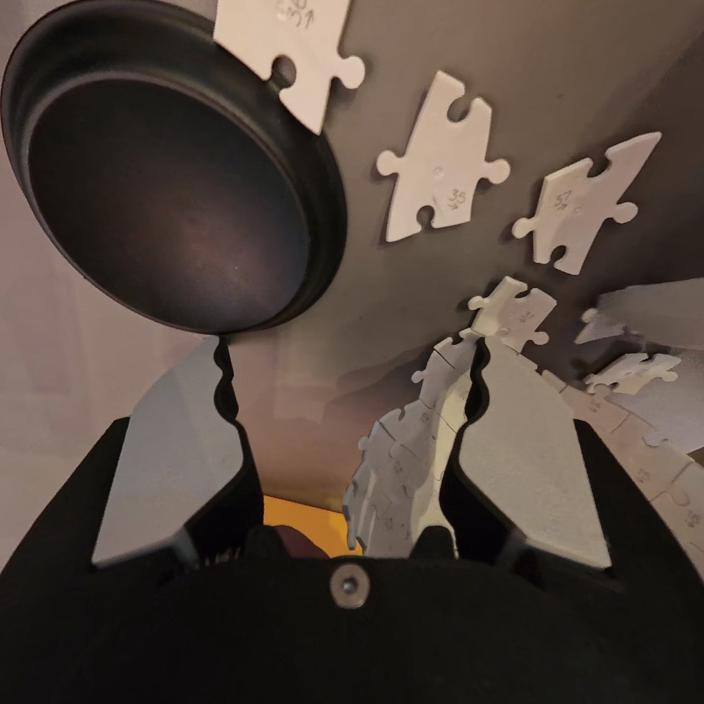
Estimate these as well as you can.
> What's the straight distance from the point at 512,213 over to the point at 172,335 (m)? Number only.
0.133
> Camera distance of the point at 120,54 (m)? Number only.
0.068
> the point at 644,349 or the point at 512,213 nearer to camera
point at 512,213
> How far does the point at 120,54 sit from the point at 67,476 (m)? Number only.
0.268
